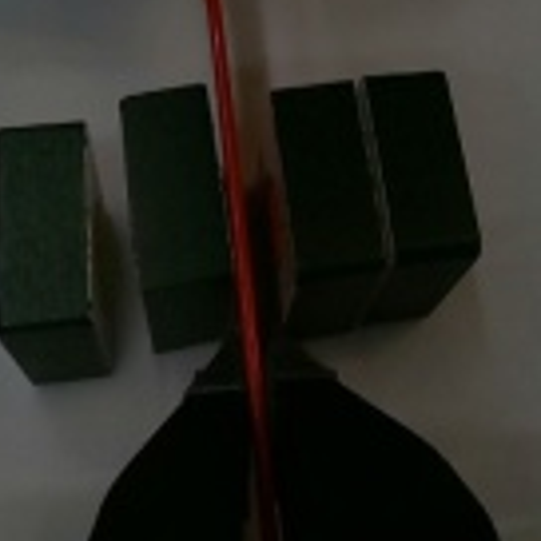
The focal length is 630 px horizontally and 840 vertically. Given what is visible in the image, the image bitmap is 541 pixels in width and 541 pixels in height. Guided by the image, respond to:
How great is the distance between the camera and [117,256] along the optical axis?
0.533ft

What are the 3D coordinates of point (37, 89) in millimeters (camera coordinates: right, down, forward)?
(-65, -38, 172)

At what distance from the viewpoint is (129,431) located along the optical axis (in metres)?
0.153

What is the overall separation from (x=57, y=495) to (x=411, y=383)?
0.092m

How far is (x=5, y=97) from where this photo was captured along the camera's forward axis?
170 mm

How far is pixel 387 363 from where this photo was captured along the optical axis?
0.164 m

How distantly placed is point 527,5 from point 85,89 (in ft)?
0.445

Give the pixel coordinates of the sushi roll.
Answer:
[308,200]

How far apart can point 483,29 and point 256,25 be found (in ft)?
0.228

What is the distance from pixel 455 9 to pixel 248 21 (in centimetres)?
6.4

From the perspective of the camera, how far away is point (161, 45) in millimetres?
179

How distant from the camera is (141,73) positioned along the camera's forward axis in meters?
0.177

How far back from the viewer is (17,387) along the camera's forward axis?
0.501ft

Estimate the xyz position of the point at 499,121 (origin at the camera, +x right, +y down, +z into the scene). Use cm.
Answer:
(6.7, -3.3, 18.7)

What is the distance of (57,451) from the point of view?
151mm
